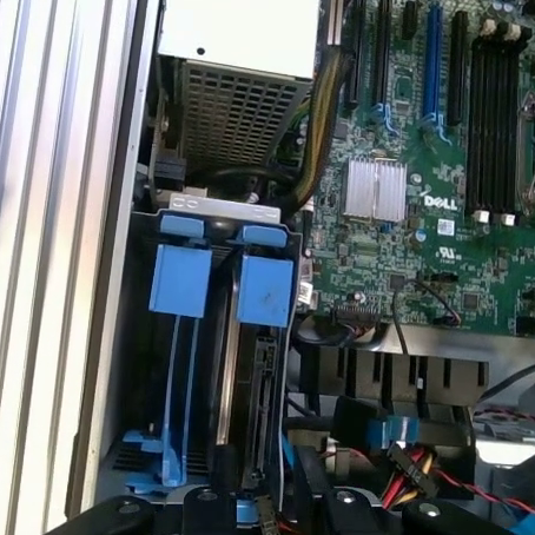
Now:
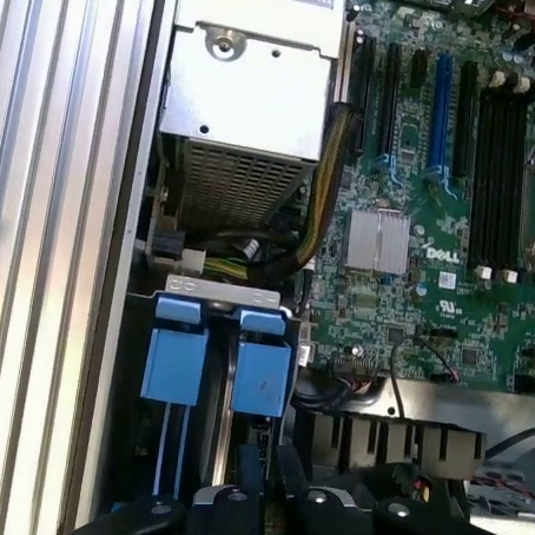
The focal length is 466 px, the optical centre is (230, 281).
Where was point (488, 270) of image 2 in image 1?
[485, 213]
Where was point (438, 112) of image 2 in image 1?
[431, 63]
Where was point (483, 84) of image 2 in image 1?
[474, 34]
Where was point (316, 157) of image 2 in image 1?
[310, 78]
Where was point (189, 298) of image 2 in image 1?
[192, 215]
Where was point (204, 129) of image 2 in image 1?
[201, 50]
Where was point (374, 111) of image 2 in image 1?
[367, 64]
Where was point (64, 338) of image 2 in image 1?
[71, 296]
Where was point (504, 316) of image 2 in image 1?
[504, 260]
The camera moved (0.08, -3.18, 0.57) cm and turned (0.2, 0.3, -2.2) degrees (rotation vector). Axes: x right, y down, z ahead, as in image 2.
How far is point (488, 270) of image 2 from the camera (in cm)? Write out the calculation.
Same point in image 1: (485, 213)
Lens distortion: small
Without the rotation = (485, 213) rotated by (-0.2, -0.3, 2.2) degrees = (484, 225)
Disparity in y = 225 − 270 = -45 px
Pixels from centre = 225 − 281 = -56 px
Depth = (focal length × move down − pixels from centre × move ahead) / disparity = (466 × (-3.18) − (-56) × 0.57) / (-45) = (-1481.88 − (-31.92)) / (-45) = -1449.96 / (-45) = 32.2 cm
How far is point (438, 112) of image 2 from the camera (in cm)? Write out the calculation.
Same point in image 1: (431, 63)
Lens distortion: small
Without the rotation = (431, 63) rotated by (-0.2, -0.3, 2.2) degrees = (436, 73)
Disparity in y = 73 − 112 = -39 px
Pixels from centre = 73 − 281 = -208 px
Depth = (focal length × move down − pixels from centre × move ahead) / disparity = (466 × (-3.18) − (-208) × 0.57) / (-39) = (-1481.88 − (-118.56)) / (-39) = -1363.32 / (-39) = 35.0 cm
